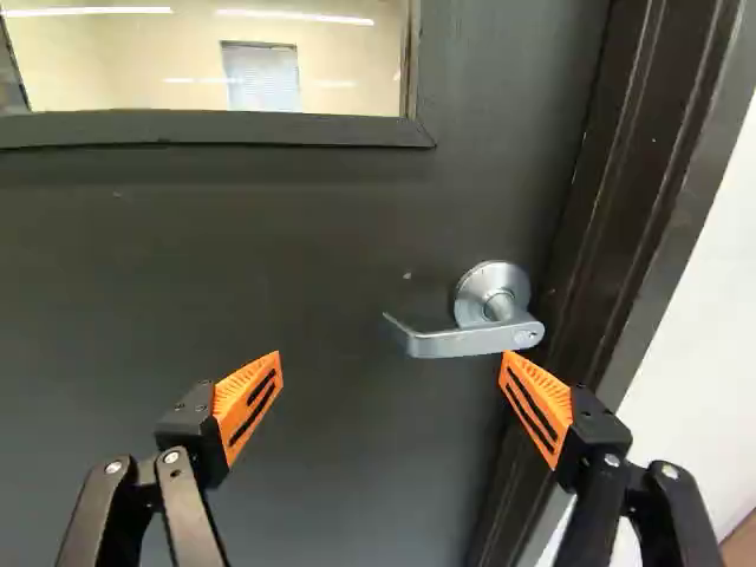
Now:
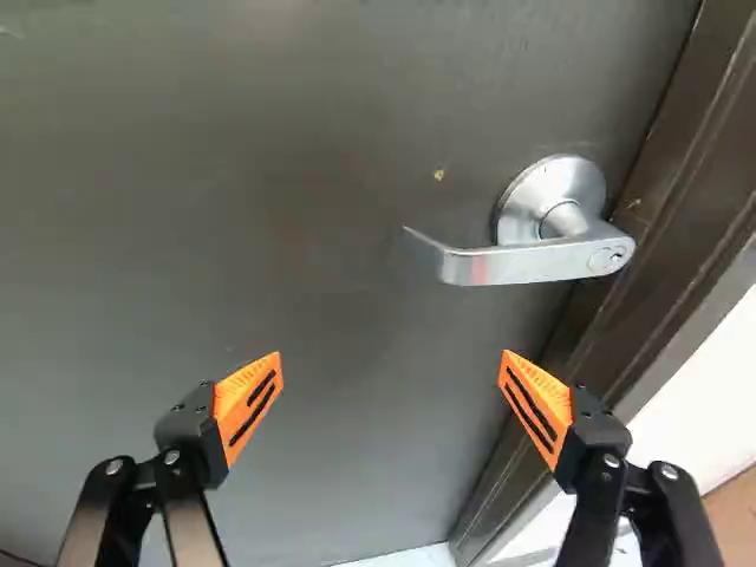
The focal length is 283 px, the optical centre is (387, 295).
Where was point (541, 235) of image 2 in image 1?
[485, 315]
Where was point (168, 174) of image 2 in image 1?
[216, 280]
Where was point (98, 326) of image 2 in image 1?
[136, 393]
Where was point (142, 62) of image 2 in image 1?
[210, 215]
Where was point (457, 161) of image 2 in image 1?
[420, 266]
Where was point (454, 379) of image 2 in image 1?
[435, 435]
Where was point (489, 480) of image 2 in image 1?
[481, 544]
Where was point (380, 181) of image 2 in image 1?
[366, 280]
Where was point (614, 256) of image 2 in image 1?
[531, 335]
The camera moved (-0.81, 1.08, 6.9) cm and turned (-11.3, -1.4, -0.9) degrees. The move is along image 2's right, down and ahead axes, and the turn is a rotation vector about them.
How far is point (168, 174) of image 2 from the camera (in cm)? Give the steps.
Same point in image 1: (216, 280)
Lens distortion: small
With the camera's turn undone = (216, 280) rotated by (11.3, 1.4, 0.9) degrees = (221, 221)
Parallax in x = 221 − 168 = 53 px
Pixels from centre = 221 − 387 = -166 px
Depth = (focal length × move right − pixels from centre × move ahead) ÷ parallax = (283 × (-0.81) − (-166) × 6.9) ÷ 53 = (-229.23 − (-1145.4)) ÷ 53 = 916.17 ÷ 53 = 17.3 cm
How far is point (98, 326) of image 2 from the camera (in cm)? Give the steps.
Same point in image 1: (136, 393)
Lens distortion: small
With the camera's turn undone = (136, 393) rotated by (11.3, 1.4, 0.9) degrees = (158, 329)
Parallax in x = 158 − 98 = 60 px
Pixels from centre = 158 − 387 = -229 px
Depth = (focal length × move right − pixels from centre × move ahead) ÷ parallax = (283 × (-0.81) − (-229) × 6.9) ÷ 60 = (-229.23 − (-1580.1)) ÷ 60 = 1350.87 ÷ 60 = 22.5 cm
